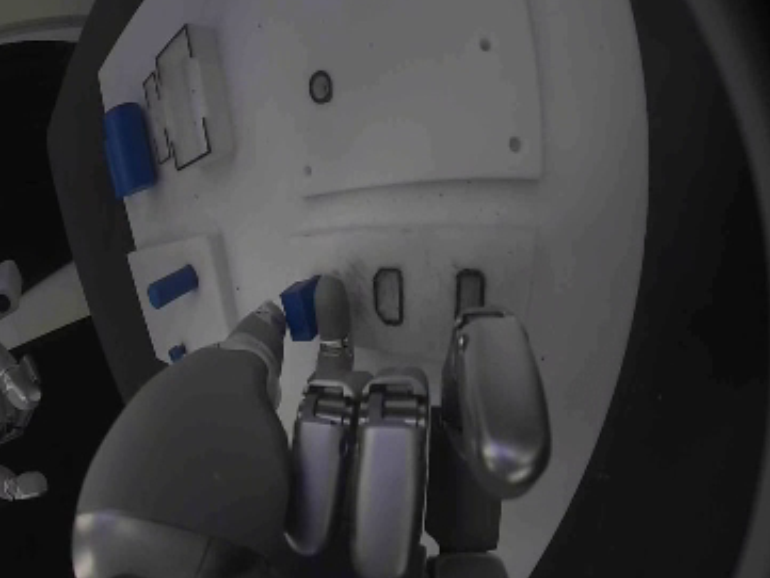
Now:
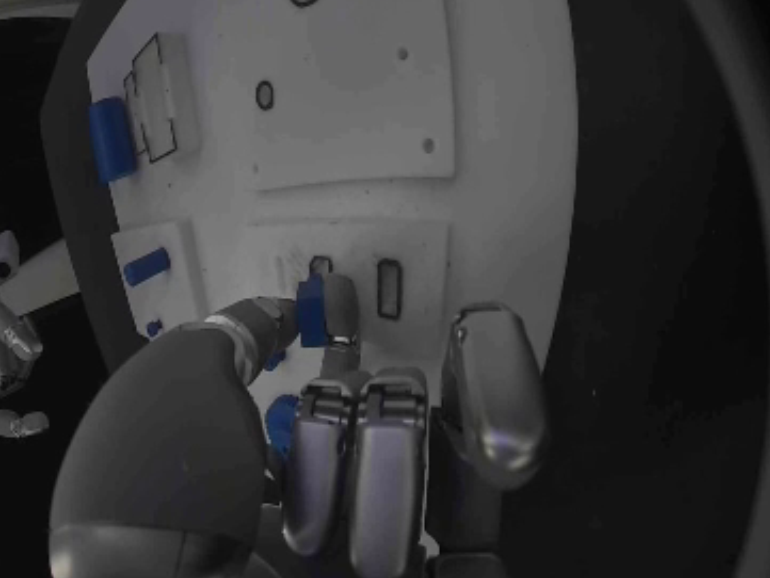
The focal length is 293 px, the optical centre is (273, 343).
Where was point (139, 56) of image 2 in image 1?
[163, 53]
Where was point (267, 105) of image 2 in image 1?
[323, 98]
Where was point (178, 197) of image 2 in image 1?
[206, 208]
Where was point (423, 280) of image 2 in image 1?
[506, 291]
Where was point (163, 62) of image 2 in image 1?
[193, 56]
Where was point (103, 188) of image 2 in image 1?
[117, 204]
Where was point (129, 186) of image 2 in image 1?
[147, 200]
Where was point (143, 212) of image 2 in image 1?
[165, 227]
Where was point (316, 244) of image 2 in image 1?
[382, 254]
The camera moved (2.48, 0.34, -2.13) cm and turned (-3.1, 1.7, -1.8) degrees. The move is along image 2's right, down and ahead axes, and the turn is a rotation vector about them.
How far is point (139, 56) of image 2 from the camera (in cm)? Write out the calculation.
Same point in image 1: (163, 53)
Lens distortion: too large to triangulate
Depth ~ 15.1 cm
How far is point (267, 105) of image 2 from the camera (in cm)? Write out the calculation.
Same point in image 1: (323, 98)
Lens distortion: too large to triangulate
Depth ~ 12.8 cm
